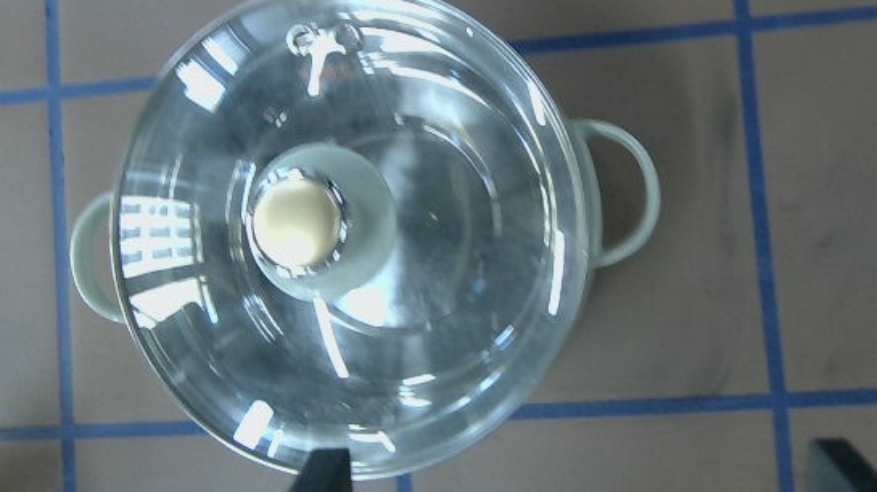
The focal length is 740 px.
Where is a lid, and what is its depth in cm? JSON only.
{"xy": [351, 238], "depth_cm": 33.3}
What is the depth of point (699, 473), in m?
0.48
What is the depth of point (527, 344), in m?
0.37
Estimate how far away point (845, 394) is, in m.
0.47
